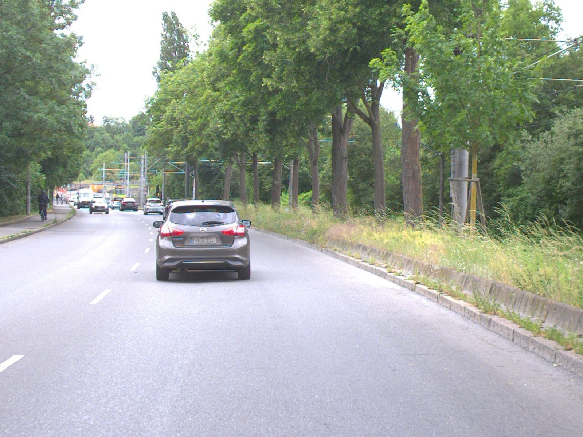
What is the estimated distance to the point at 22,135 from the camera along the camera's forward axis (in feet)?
209

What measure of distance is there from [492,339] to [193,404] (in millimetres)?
5178

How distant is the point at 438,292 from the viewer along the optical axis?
1914 centimetres

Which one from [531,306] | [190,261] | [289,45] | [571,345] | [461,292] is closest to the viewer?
[571,345]

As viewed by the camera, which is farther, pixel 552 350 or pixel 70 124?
pixel 70 124

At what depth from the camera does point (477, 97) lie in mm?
29036

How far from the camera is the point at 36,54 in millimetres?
61241

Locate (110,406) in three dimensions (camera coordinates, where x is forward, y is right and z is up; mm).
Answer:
(9164, -1331, -1369)

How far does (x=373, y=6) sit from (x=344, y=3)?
1091mm

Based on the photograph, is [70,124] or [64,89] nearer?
[70,124]

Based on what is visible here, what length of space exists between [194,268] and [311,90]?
716 inches

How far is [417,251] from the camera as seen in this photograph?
2523cm

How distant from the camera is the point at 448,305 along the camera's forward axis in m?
17.7

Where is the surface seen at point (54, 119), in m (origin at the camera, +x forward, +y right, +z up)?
(60.99, -11.60, 4.78)

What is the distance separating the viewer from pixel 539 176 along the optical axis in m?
64.6

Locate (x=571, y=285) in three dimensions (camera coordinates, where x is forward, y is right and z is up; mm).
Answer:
(16564, 3717, -880)

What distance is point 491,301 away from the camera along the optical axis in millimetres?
15071

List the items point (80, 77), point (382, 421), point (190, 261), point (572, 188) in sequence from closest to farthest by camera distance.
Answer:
point (382, 421)
point (190, 261)
point (572, 188)
point (80, 77)

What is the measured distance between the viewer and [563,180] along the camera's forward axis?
61.8 metres

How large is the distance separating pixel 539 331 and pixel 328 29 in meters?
25.2

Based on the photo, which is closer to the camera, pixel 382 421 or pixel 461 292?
pixel 382 421

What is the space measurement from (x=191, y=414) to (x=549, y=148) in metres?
57.8

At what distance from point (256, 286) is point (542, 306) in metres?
7.92
